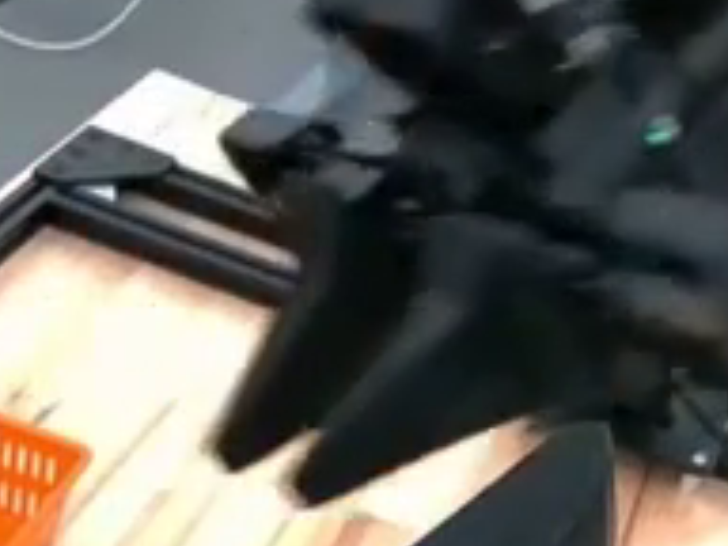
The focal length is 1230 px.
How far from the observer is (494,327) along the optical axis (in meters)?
0.305

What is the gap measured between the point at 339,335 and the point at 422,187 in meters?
0.046

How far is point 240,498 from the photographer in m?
0.667

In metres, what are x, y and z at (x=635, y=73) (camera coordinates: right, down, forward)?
(0.071, -0.053, 0.319)

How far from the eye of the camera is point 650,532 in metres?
0.677

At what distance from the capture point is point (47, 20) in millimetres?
2617

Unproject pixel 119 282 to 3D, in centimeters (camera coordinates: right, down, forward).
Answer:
(-13.6, 0.6, 77.8)

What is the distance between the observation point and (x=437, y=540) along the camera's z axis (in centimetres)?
8.2

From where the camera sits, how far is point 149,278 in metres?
0.784

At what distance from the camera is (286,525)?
65.7 cm

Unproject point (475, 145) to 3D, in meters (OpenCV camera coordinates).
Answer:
(0.030, -0.033, 0.322)

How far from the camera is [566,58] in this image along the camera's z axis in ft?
1.003

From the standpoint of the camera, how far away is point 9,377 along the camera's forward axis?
0.712 m
